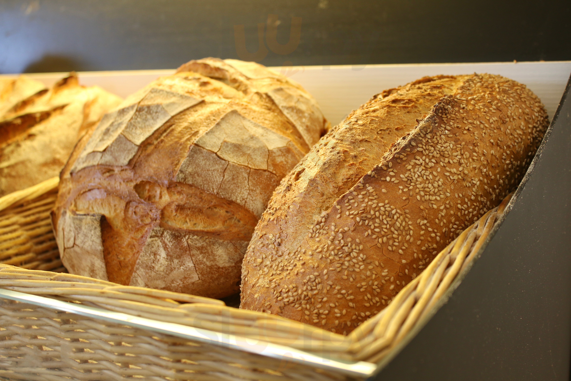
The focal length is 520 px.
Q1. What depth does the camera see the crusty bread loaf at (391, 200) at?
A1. about 13.8 in

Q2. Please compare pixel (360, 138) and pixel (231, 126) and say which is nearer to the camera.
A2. pixel (360, 138)

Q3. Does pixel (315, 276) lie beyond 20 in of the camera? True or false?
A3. false

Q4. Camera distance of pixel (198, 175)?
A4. about 17.3 in

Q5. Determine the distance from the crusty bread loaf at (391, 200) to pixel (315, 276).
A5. about 2.8 in

